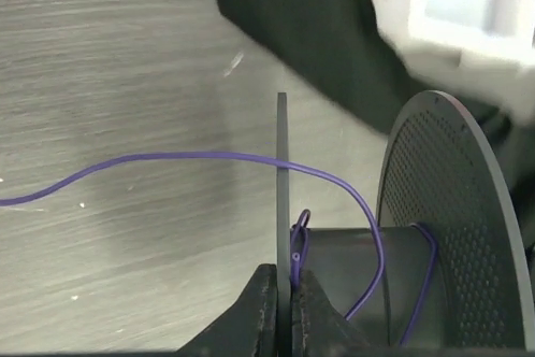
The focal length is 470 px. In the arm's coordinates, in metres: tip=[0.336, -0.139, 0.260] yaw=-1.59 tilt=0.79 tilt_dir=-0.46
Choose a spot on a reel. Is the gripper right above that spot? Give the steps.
Reel: at (453, 224)
Where the gripper would land: (166, 188)
Error right in the image ≈ 0.063 m
Error up in the image ≈ 0.012 m, after correcting for the viewing angle (in raw pixels, the point is below the landing spot)
Image right, in the arm's axes = (cos(yaw), sin(yaw)) = (cos(-1.59), sin(-1.59)) = (-0.019, -1.000)
Image up, in the arm's axes = (-sin(yaw), cos(yaw)) = (1.000, -0.019)
Move = error right * image right + error up * image up = 0.063 * (-0.019, -1.000) + 0.012 * (1.000, -0.019) = (0.011, -0.063) m
Target = tip + move = (0.336, -0.139) + (0.011, -0.063) = (0.347, -0.202) m
Distance to move = sqrt(0.011^2 + (-0.063)^2) = 0.064 m
Lined up (within 0.02 m)? 0.064 >= 0.02, so no
